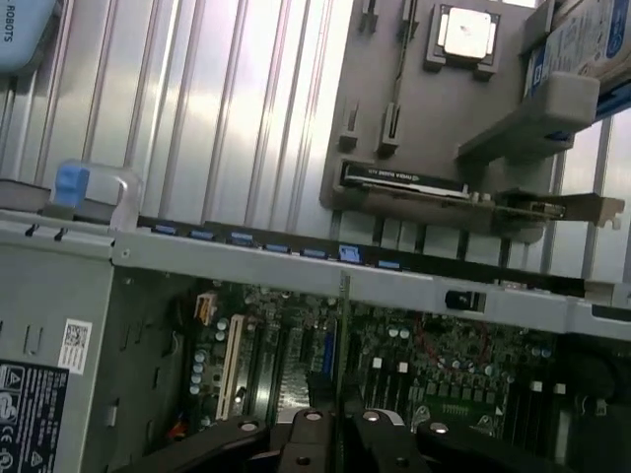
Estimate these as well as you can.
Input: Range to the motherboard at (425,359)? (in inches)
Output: 13.3 inches
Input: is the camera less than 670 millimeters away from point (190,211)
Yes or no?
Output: yes
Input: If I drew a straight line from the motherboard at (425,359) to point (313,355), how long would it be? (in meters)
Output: 0.098 meters
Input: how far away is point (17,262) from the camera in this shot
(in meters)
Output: 0.190 meters
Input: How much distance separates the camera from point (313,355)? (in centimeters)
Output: 33.8 centimeters
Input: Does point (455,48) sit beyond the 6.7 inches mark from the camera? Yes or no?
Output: yes
